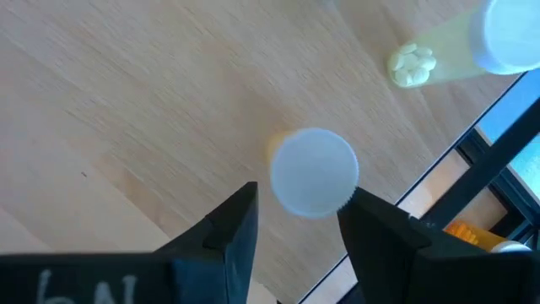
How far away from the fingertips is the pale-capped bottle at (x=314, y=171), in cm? I estimate 3.5 cm.
